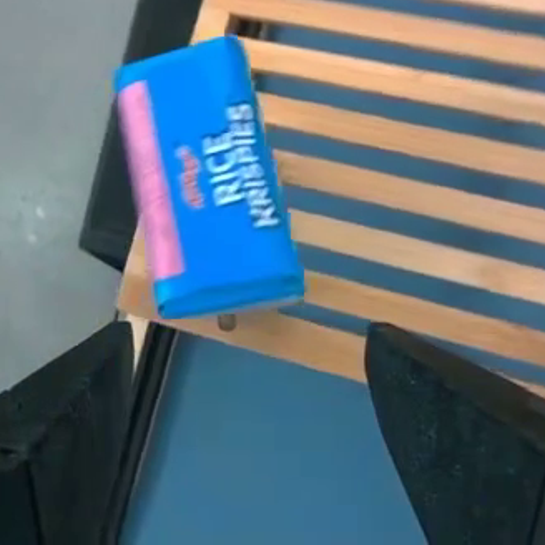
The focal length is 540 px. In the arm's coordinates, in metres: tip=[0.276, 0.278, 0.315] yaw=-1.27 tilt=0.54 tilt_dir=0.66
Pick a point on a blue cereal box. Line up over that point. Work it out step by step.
Blue cereal box: at (221, 253)
Where the gripper would land: (290, 340)
Error right in the picture: about -0.014 m
Error up in the picture: about 0.026 m
Picture right, in the arm's axes = (cos(yaw), sin(yaw)) = (cos(-1.27), sin(-1.27)) = (0.296, -0.955)
Picture up, in the arm's axes = (-sin(yaw), cos(yaw)) = (0.955, 0.296)
Move = error right * picture right + error up * picture up = -0.014 * (0.296, -0.955) + 0.026 * (0.955, 0.296) = (0.021, 0.021) m
Target = tip + move = (0.276, 0.278) + (0.021, 0.021) = (0.297, 0.299) m
Distance to move = sqrt(0.021^2 + 0.021^2) = 0.030 m
Already lined up (within 0.02 m)? 0.030 >= 0.02, so no
